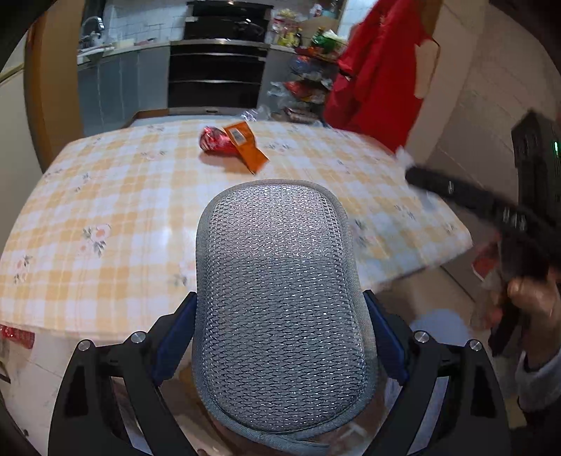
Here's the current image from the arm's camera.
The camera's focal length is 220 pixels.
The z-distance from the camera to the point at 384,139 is 30.4 inches.
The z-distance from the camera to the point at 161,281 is 9.3 inches.
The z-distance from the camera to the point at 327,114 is 40.0 inches.
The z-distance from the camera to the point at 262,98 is 72.0 inches.
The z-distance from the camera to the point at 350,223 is 15.1 inches.
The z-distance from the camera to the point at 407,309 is 33.5 inches.
